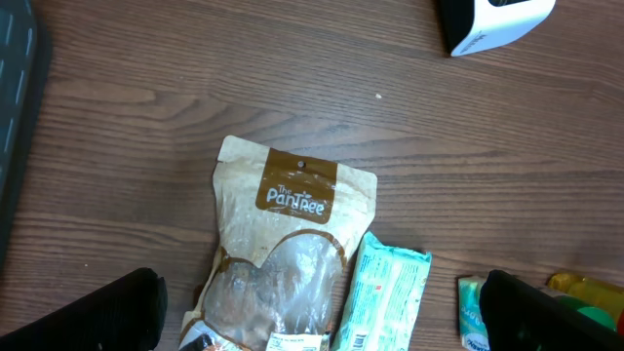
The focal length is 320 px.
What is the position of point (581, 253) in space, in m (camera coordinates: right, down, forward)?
(0.322, 0.094, 0.376)

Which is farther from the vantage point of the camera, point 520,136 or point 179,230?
point 520,136

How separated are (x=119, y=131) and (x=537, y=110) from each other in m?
0.445

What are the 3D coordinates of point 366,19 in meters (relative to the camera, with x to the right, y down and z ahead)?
(0.055, -0.162, 0.327)

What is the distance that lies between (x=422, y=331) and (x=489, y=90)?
0.907 ft

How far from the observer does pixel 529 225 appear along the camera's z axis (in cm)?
36.3

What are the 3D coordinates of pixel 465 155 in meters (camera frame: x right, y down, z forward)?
(0.168, -0.023, 0.348)

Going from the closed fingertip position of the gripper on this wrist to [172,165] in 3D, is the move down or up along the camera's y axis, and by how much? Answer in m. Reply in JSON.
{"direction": "up", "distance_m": 0.044}

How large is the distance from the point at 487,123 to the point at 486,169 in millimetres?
51

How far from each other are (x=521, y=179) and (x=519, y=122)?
0.066m

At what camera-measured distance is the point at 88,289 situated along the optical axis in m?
0.283

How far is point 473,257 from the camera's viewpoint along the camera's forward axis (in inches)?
13.82

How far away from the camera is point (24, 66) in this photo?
0.793ft

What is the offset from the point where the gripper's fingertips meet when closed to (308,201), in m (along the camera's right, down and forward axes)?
(-0.003, -0.011, 0.195)

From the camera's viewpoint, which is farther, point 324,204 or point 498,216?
point 498,216

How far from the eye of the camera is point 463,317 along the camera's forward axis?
0.333m

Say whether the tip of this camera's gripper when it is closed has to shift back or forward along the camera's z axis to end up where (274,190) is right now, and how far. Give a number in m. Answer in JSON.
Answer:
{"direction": "forward", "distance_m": 0.191}

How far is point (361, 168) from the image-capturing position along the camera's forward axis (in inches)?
12.88

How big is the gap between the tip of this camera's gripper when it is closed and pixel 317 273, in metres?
0.204

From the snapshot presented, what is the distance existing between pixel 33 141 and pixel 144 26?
14.1 centimetres

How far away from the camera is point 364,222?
307mm

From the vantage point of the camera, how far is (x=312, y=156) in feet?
1.042

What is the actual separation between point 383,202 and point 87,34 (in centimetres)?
32.1

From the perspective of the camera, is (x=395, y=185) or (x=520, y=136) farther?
(x=520, y=136)

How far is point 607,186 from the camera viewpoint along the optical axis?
1.255 ft
